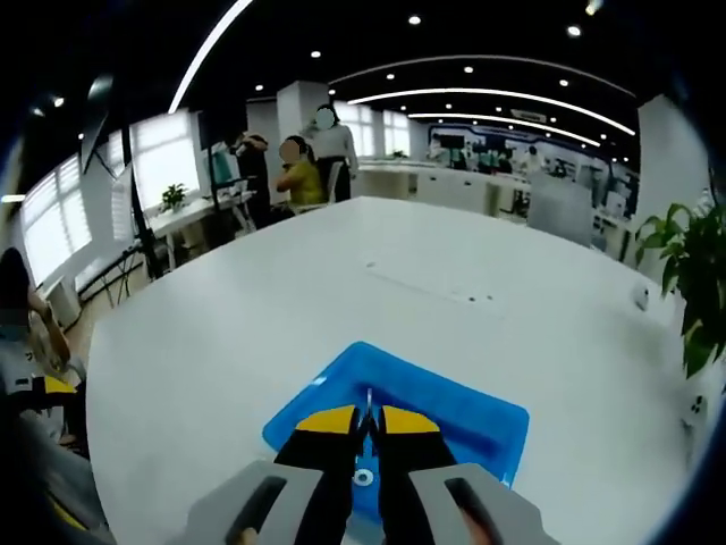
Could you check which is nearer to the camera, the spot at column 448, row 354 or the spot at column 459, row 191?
spot at column 448, row 354
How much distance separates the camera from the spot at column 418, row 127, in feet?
17.1
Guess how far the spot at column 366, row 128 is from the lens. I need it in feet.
16.5
